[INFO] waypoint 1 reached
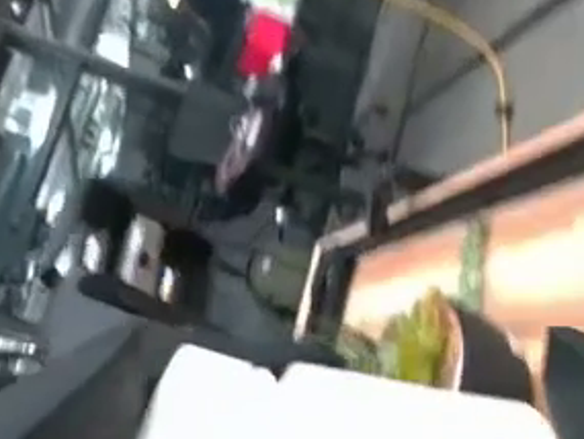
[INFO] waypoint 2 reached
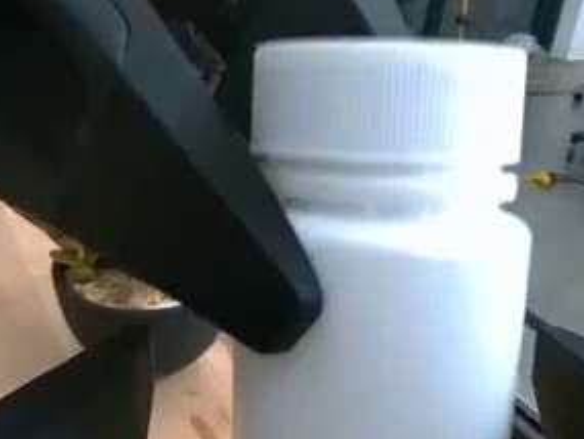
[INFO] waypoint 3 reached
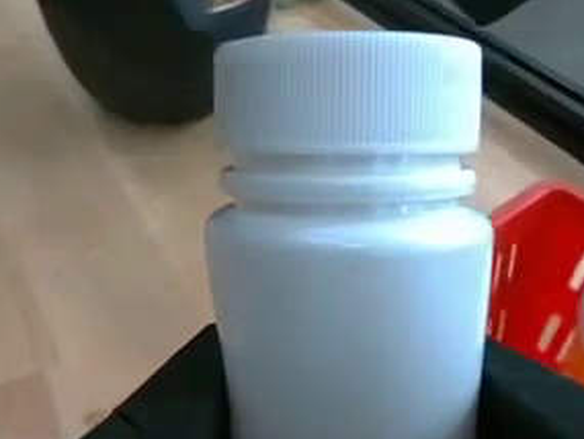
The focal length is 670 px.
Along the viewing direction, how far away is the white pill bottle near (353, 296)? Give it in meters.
0.07
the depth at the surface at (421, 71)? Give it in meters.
0.07
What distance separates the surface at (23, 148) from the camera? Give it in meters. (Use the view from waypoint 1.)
3.47
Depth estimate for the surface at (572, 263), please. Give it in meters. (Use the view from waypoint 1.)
0.38
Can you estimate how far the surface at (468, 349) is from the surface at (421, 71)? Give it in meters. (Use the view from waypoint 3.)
0.03
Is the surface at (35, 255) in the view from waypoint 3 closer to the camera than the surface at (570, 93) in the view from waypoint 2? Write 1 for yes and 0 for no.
1
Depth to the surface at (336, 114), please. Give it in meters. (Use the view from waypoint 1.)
3.65
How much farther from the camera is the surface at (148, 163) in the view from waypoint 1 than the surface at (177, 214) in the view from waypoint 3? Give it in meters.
3.39
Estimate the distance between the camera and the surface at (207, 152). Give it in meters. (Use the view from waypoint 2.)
0.08
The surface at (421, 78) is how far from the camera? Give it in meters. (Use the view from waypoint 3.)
0.07
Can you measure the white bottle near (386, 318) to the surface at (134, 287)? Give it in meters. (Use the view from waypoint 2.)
0.28
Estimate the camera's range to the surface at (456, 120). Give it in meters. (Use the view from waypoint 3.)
0.08
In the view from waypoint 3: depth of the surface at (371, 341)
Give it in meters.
0.07
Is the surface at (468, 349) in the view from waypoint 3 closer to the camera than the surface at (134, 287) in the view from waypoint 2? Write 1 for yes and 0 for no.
1
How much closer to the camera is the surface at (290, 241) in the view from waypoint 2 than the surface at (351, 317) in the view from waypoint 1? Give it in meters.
0.64
